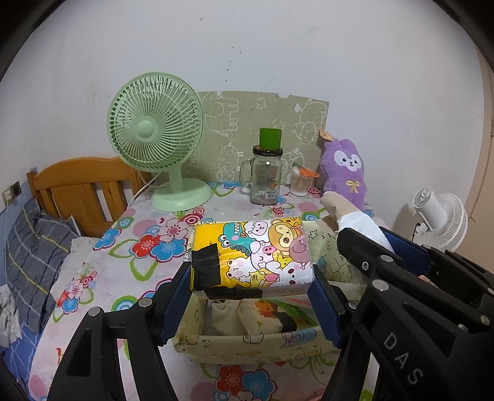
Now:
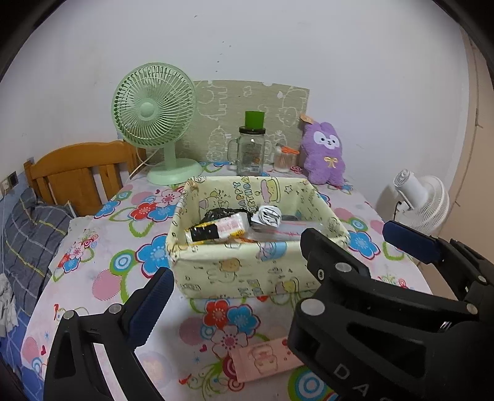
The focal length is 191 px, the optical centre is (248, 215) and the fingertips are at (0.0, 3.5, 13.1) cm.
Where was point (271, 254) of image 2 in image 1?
[297, 342]
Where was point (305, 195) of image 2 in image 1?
[333, 241]
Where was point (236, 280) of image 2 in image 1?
[254, 358]
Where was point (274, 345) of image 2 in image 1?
out of view
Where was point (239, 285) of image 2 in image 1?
[257, 359]
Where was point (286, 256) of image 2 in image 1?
[313, 340]
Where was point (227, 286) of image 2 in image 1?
[243, 360]
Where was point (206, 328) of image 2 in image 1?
[219, 394]
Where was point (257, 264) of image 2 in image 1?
[279, 350]
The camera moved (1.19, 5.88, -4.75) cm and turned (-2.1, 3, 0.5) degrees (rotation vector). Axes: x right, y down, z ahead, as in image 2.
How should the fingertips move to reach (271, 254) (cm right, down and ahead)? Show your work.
In image 1: (297, 342)
Lens distortion: too large to triangulate
Depth by eye ≈ 17.4 cm
Right of the camera = (x - centre x) × depth / focal length = (271 - 248) × 17.4 / 191 = 2.1 cm
Down from the camera = (y - centre y) × depth / focal length = (254 - 215) × 17.4 / 191 = 3.6 cm
From the fingertips = (right, down, depth) - fingertips = (2.1, 3.6, 17.4) - (0.0, 3.5, 13.1) = (2.1, 0.1, 4.3) cm
Between the fingers? no
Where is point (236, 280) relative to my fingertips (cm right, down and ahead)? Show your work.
In image 1: (254, 358)
Lens distortion: too large to triangulate
Depth by eye ≈ 19.3 cm
Right of the camera ≈ -1.3 cm
Down from the camera ≈ 6.8 cm
From the fingertips = (right, down, depth) - fingertips = (-1.3, 6.8, 19.3) - (0.0, 3.5, 13.1) = (-1.3, 3.3, 6.2) cm
Between the fingers? no
